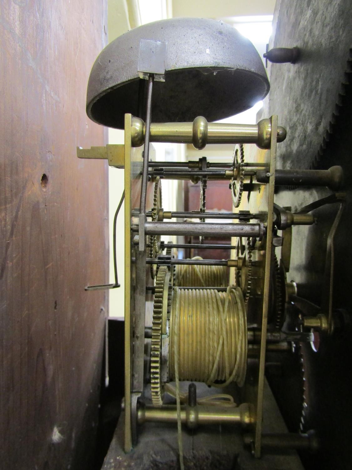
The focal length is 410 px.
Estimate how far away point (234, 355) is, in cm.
20.8
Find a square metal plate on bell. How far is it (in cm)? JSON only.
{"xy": [152, 59], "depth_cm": 18.0}
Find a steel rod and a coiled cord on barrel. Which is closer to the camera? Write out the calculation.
Steel rod: pixel (146, 147), depth ≈ 18.7 cm
Coiled cord on barrel: pixel (208, 336), depth ≈ 21.1 cm
Comparison: 18.7 < 21.1
Answer: steel rod
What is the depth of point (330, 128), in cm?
20.8
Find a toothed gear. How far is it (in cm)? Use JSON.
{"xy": [157, 336], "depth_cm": 19.7}
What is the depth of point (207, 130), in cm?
18.2
